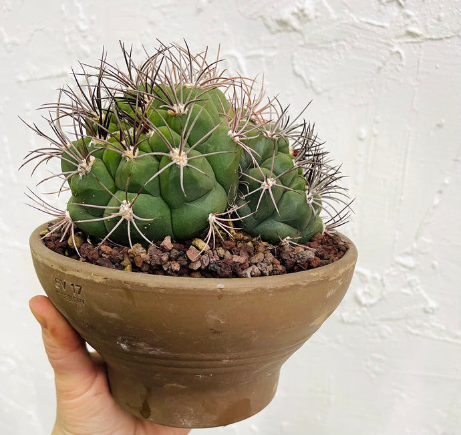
What's the depth to the clay pot seen at <190, 332> in metres? Answer in a sentence. Along the camera's viewing axis, the clay pot seen at <190, 332> is 0.328 m out.
What's the depth to the cactus crown seen at <183, 156> in metres? Answer in a sentence. Along the camera's viewing axis, the cactus crown seen at <183, 156> is 0.326 m out.
What's the depth to the spot at <156, 368> in metres? Answer in a sentence. Along the camera's viewing axis, the spot at <156, 368> is 0.355 m out.
What's the depth to the pot rim seen at <186, 280> in metres? Answer in a sentence. Along the camera's viewing axis, the pot rim seen at <186, 280> is 0.318 m out.
What's the depth to the spot at <166, 329> in metres? Answer in a sentence. Along the camera's viewing axis, the spot at <166, 329> is 0.328 m out.
What's the depth to the spot at <246, 332> in metres? Answer in a sentence. Along the camera's viewing axis, the spot at <246, 332> is 0.334 m out.
What's the distance from my viewpoint to the spot at <258, 349> in metres? Answer in a sentence. The camera depth at the spot at <258, 349> is 0.347 m.
